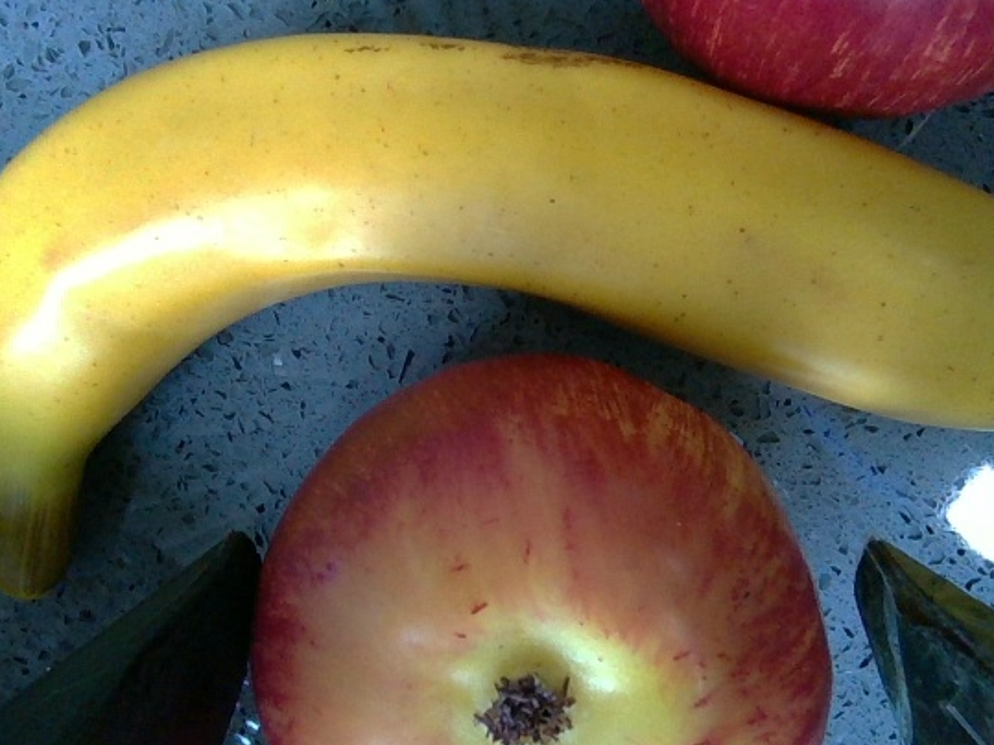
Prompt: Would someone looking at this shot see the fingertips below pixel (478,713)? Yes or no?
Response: no

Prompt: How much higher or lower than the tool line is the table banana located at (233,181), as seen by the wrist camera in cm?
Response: up 4.5

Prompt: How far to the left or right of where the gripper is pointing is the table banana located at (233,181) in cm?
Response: left 4.4

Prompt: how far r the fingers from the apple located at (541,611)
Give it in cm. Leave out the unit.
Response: 3.1

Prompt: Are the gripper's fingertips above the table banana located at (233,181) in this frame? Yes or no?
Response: no

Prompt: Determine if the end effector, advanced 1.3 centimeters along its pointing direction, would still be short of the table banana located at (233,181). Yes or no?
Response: yes

